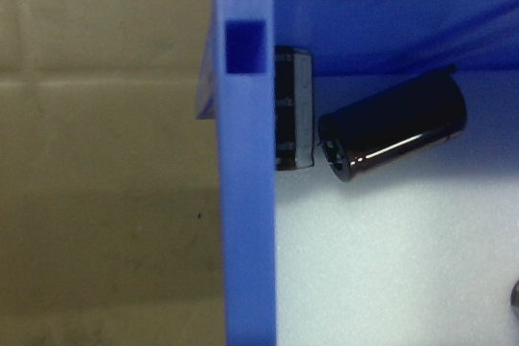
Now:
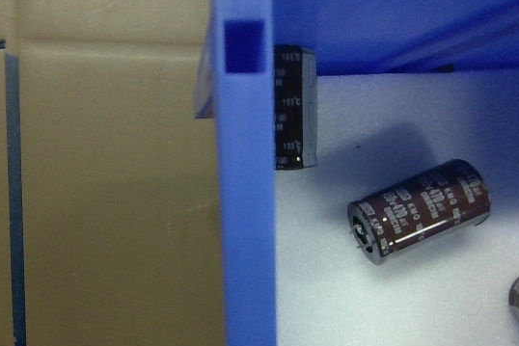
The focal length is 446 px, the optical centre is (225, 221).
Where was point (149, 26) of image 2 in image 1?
out of view
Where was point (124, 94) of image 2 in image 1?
out of view
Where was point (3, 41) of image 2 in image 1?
out of view
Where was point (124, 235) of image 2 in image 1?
out of view
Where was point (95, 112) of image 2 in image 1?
out of view
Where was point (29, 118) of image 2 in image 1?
out of view
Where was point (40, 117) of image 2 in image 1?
out of view
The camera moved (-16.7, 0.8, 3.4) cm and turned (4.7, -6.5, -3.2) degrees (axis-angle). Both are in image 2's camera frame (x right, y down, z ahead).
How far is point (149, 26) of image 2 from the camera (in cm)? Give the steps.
Match in image 1: out of view, so can't triangulate
Depth: about 31.3 cm
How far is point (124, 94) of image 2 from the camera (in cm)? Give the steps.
Match in image 1: out of view, so can't triangulate
Depth: about 31.5 cm
